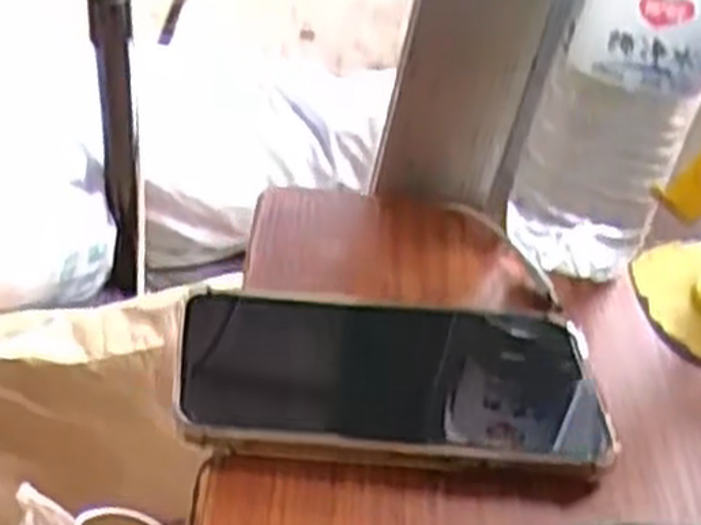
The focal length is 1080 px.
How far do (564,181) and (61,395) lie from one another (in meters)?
0.57

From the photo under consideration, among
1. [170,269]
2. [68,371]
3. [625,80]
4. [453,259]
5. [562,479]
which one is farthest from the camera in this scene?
[170,269]

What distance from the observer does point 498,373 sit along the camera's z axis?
0.58m

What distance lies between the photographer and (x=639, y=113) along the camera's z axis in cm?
48.3

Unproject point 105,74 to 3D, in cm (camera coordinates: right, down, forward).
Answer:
(-24.7, -19.0, 106.4)

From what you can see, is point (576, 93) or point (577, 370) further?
point (577, 370)

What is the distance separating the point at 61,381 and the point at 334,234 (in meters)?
0.49

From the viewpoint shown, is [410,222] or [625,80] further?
[410,222]

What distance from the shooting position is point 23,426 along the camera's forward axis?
0.95m

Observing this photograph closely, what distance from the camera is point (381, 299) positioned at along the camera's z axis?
479 millimetres

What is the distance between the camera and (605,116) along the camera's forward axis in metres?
0.49

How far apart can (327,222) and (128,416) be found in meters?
0.47

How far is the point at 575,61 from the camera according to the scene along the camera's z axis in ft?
1.57

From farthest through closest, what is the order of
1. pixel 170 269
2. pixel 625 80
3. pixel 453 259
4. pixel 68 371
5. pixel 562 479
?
pixel 170 269 > pixel 68 371 > pixel 453 259 > pixel 625 80 > pixel 562 479

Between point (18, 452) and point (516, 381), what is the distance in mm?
549

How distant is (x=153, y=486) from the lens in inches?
37.26

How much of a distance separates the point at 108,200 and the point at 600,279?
745 millimetres

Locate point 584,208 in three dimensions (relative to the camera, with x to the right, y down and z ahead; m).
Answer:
(0.107, -0.025, 0.518)

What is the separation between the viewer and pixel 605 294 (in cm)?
52.9

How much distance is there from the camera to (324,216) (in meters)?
0.53

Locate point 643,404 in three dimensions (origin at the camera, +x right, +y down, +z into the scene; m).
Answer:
(0.141, 0.069, 0.557)

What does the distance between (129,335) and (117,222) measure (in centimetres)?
27.6

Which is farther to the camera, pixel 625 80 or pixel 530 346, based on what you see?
pixel 530 346
